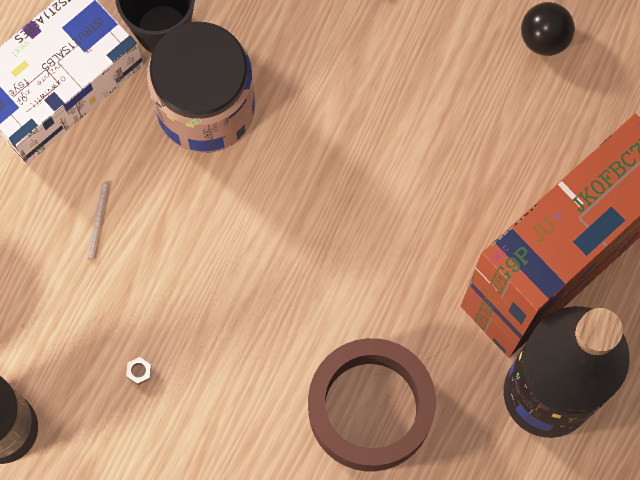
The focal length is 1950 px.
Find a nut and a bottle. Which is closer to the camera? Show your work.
Nut: pixel (133, 365), depth ≈ 161.8 cm
Bottle: pixel (567, 370), depth ≈ 139.9 cm
Comparison: 139.9 < 161.8
Closer: bottle
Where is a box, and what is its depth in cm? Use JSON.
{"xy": [559, 243], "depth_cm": 142.9}
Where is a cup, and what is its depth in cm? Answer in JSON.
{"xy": [154, 18], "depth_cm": 168.8}
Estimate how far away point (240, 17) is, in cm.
169.3
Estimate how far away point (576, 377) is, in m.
1.400
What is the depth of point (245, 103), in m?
1.592
